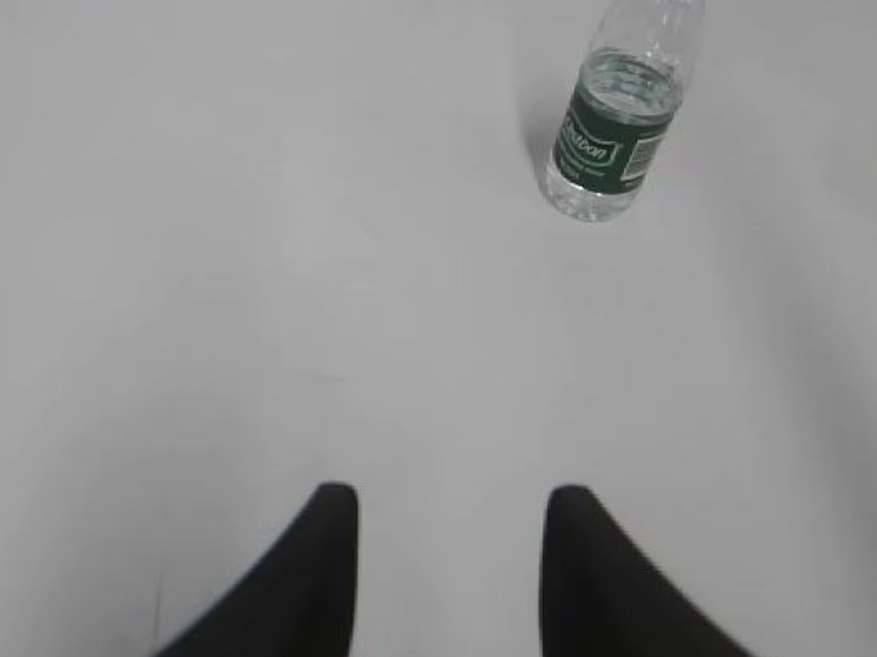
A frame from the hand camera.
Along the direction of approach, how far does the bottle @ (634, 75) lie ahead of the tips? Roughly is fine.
34 centimetres.

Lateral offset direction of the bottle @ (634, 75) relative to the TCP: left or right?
Right.

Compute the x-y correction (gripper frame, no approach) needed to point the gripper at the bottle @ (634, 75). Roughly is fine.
9 centimetres to the right, 3 centimetres up.

